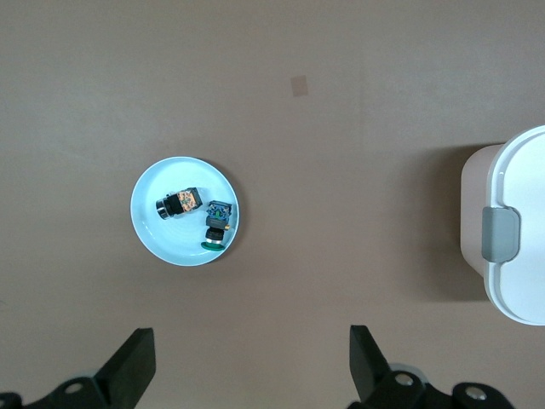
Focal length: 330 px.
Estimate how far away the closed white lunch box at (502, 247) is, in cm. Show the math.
True size ~ 19.7 cm
Edge pixels: (502, 145), (502, 312)
Apparent size = 312 - 145 = 167 px
Depth = focal length * true size / apparent size = 330 * 19.7 / 167 = 38.9 cm
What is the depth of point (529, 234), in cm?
37.1
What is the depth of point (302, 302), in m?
0.57
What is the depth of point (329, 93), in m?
0.51
